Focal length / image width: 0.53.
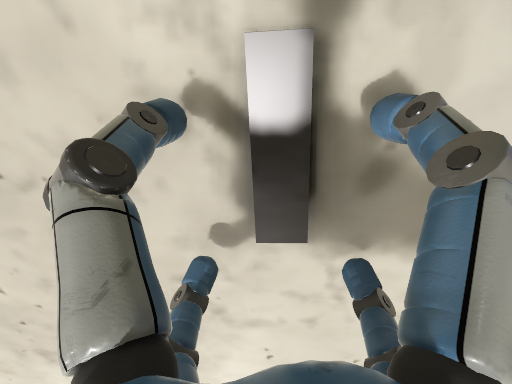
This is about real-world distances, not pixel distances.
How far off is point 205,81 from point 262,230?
80 millimetres

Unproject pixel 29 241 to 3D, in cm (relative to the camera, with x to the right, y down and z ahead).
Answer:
(-15.8, 3.5, 19.5)

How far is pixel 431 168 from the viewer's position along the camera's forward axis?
6.1cm

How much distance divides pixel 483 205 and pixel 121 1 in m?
0.138

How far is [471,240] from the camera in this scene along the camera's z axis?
0.046m

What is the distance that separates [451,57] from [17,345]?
1.379 ft

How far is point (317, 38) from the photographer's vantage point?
115mm

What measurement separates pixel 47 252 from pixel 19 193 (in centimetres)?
5.2

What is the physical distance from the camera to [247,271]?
19.7 centimetres

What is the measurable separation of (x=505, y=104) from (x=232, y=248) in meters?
0.161

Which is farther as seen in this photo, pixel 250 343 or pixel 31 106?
pixel 250 343

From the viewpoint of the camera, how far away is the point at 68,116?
0.141 metres

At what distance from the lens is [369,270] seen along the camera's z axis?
13.5 cm

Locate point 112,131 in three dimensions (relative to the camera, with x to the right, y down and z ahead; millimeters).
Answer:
(-36, -15, 70)

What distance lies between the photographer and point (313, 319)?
224mm

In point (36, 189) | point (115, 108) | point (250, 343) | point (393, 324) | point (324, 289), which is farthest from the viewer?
point (250, 343)

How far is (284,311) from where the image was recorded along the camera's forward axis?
0.725 feet

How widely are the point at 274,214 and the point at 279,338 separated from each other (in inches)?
5.98

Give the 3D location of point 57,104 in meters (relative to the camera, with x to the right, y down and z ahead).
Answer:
(-0.098, -0.043, 0.138)

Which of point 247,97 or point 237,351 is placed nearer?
point 247,97

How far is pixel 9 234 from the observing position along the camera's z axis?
192mm

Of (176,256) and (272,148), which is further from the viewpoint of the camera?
(176,256)

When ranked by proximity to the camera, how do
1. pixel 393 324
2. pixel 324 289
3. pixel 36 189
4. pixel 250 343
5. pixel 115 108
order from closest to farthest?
1. pixel 393 324
2. pixel 115 108
3. pixel 36 189
4. pixel 324 289
5. pixel 250 343
